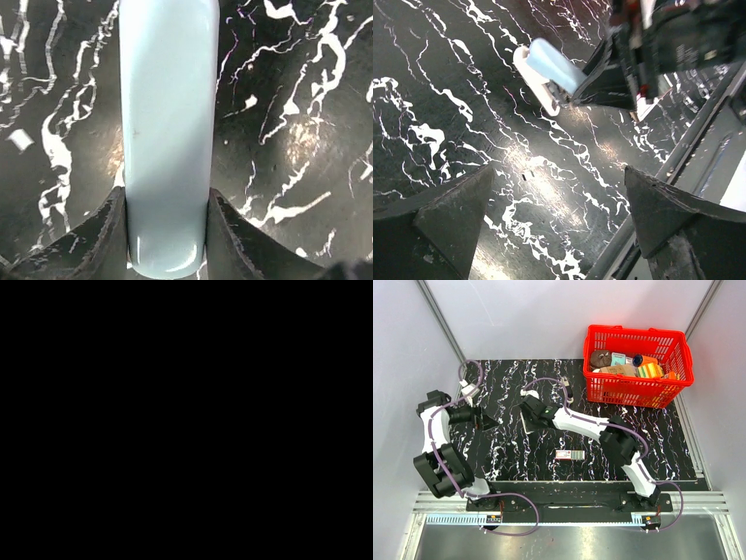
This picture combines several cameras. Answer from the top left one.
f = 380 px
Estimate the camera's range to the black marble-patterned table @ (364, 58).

Roughly 192 mm

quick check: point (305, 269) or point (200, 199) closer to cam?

Point (305, 269)

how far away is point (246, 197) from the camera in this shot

Roughly 216 mm

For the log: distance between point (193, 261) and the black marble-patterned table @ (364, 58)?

Roughly 133 mm

